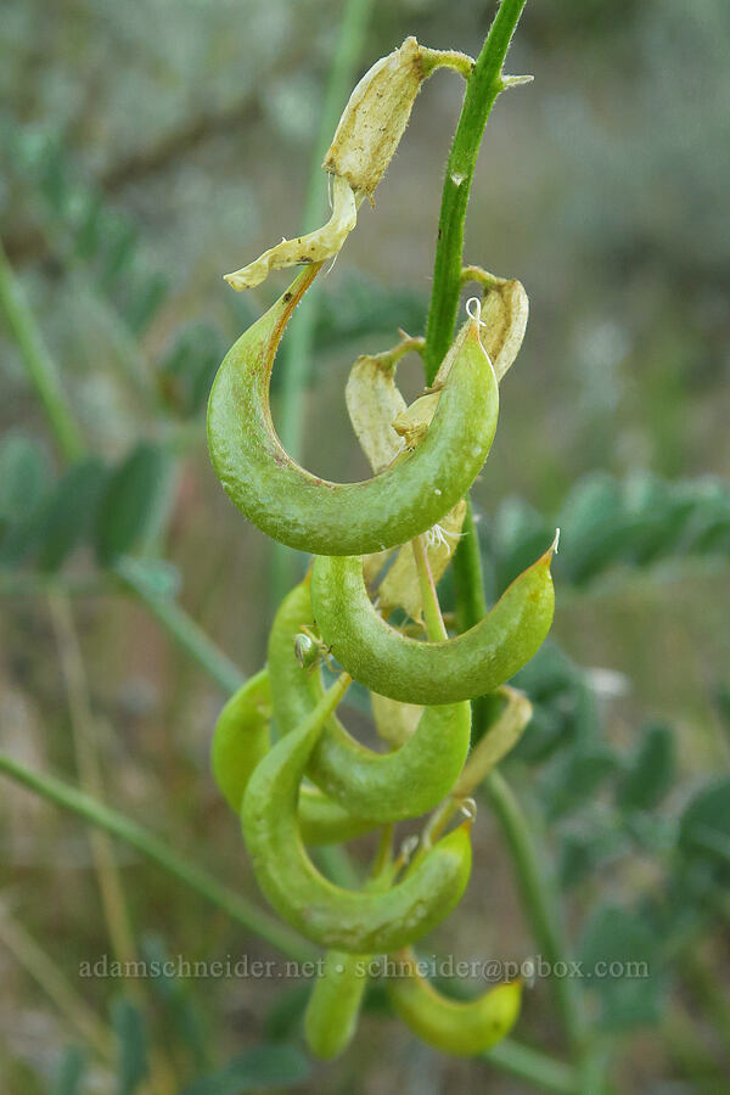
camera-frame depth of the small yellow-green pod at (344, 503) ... 5 inches
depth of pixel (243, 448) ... 5 inches
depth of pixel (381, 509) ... 5 inches
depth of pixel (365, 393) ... 6 inches
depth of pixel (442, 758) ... 6 inches
